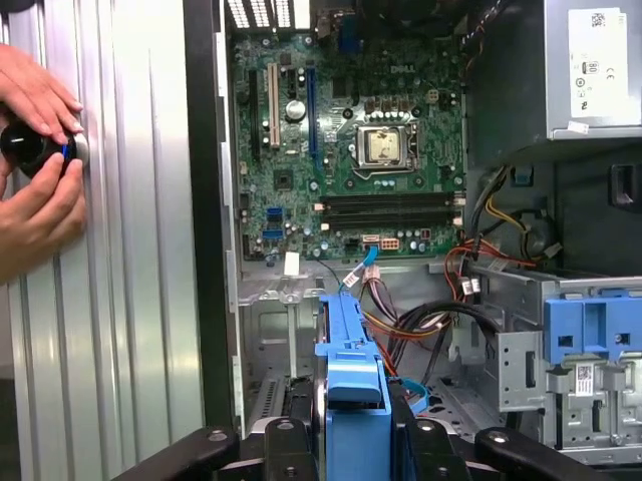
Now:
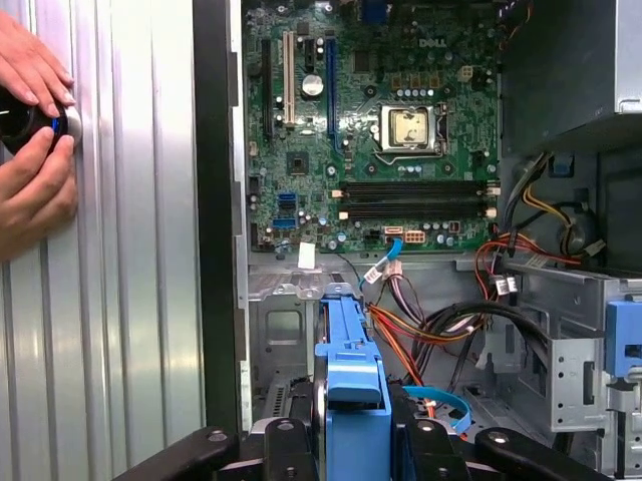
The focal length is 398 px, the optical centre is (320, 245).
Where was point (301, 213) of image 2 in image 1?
[287, 225]
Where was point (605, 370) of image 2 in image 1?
[544, 358]
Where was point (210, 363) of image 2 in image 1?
[206, 361]
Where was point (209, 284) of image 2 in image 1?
[204, 292]
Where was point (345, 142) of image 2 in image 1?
[326, 160]
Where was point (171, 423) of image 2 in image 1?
[174, 419]
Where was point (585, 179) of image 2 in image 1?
[544, 188]
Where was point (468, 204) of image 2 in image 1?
[438, 214]
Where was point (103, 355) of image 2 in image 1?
[112, 356]
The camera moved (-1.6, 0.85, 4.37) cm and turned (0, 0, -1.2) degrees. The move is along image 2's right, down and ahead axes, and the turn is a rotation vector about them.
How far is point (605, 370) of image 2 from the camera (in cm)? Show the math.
Same point in image 1: (544, 358)
Lens distortion: small
With the camera's turn undone = (544, 358) rotated by (0, 0, 1.2) degrees = (542, 363)
Parallax in x = 542 - 605 = -63 px
Pixels from centre = 542 - 320 = 222 px
Depth = (focal length * move right - pixels from centre * move ahead) / parallax = (398 * (-1.6) - 222 * 4.37) / (-63) = (-636.8 - 970.14) / (-63) = -1606.94 / (-63) = 25.5 cm
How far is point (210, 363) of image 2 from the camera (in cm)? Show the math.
Same point in image 1: (206, 361)
Lens distortion: small
With the camera's turn undone = (206, 361) rotated by (0, 0, 1.2) degrees = (204, 359)
Parallax in x = 204 - 210 = -6 px, too small to triangulate
Depth ~ 23.4 cm
